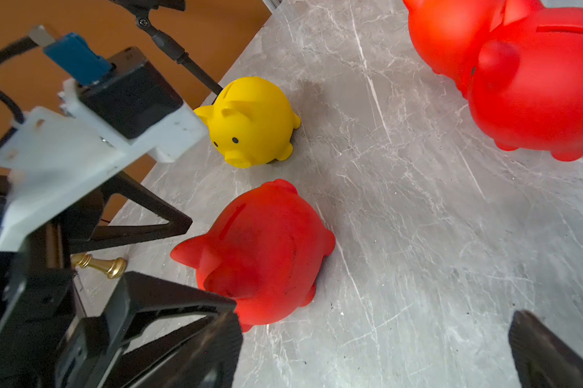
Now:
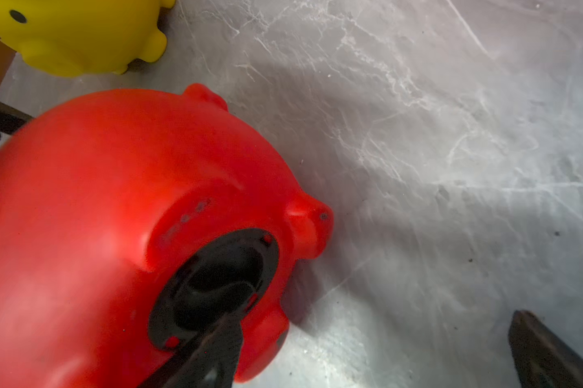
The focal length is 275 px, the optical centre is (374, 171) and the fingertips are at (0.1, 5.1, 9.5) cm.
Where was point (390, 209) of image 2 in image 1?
[425, 277]
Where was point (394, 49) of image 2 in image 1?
[434, 185]
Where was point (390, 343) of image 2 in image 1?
[420, 355]
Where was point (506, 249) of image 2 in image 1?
[487, 309]
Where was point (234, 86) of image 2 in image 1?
[336, 187]
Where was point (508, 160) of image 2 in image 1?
[491, 260]
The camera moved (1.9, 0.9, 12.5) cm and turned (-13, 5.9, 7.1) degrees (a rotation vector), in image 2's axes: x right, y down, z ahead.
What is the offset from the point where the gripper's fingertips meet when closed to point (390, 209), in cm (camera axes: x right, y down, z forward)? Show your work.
In image 1: (425, 277)
Lens distortion: small
Corrected for the turn = (425, 277) rotated by (13, -5.9, -7.1) degrees = (402, 204)
Disparity in x = 402 - 390 = 12 px
Pixels from centre = 402 - 374 = 28 px
Depth = (focal length * move right - pixels from centre * move ahead) / disparity = (275 * 1.9 - 28 * 12.5) / 12 = (522.5 - 350) / 12 = 172.5 / 12 = 14.4 cm
Right of the camera = (x - centre x) * depth / focal length = (390 - 374) * 14.4 / 275 = 0.8 cm
Down from the camera = (y - centre y) * depth / focal length = (209 - 171) * 14.4 / 275 = 2.0 cm
Offset = (right, down, depth) - fingertips = (0.8, 2.0, 14.4) - (0.1, 5.1, 9.5) = (0.7, -3.1, 4.9) cm
Would closing now pinch that exact spot? no
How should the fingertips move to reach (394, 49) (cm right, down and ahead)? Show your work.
In image 1: (434, 185)
Lens distortion: small, but non-square pixels can throw off triangulation
Depth ~ 15.7 cm
Right of the camera ~ 1.2 cm
Down from the camera ~ -6.5 cm
Offset = (right, down, depth) - fingertips = (1.2, -6.5, 15.7) - (0.1, 5.1, 9.5) = (1.1, -11.6, 6.2) cm
Would closing now pinch that exact spot? no
